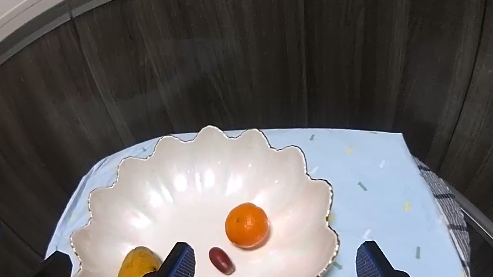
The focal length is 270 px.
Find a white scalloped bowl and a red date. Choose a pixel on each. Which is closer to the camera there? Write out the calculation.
White scalloped bowl: pixel (170, 196), depth ~ 33.2 cm
Red date: pixel (219, 257), depth ~ 26.0 cm
Depths: 26.0 < 33.2
Closer: red date
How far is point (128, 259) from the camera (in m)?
0.244
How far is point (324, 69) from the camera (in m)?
0.544
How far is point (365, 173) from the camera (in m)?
0.348
